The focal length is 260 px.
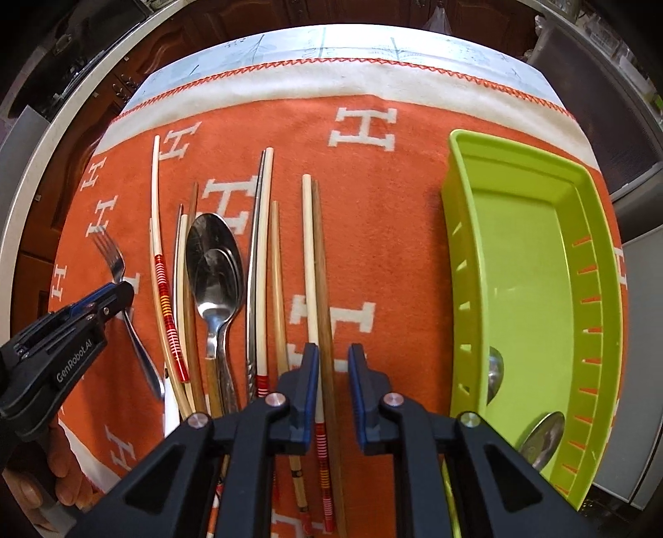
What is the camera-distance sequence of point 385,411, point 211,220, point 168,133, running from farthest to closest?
1. point 168,133
2. point 211,220
3. point 385,411

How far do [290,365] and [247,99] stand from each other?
22.7cm

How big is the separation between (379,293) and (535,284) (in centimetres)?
10.7

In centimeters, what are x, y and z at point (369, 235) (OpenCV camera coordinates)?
(2.1, -2.8, 14.5)

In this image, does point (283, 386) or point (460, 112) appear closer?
point (283, 386)

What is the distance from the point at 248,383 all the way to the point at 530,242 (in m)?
0.201

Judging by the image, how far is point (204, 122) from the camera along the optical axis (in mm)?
180

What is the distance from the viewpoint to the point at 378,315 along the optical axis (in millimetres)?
137

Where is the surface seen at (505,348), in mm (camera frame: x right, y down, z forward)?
(103, 39, 124)

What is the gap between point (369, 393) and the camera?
84mm

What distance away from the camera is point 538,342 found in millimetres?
121

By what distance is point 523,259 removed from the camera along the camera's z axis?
132 mm

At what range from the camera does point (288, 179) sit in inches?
6.17

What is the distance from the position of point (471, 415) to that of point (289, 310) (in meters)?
0.106

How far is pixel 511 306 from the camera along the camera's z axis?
0.128m

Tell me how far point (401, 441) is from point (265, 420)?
0.134ft

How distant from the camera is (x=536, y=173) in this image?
0.372 feet

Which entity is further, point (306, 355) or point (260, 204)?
point (260, 204)

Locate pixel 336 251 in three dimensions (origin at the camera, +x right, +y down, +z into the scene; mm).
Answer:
(2, -19, 145)

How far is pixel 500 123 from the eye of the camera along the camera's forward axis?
153 millimetres

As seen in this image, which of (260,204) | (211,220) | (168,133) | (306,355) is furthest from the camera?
(168,133)

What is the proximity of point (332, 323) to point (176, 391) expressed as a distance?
110 millimetres

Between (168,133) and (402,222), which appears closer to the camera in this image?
(402,222)
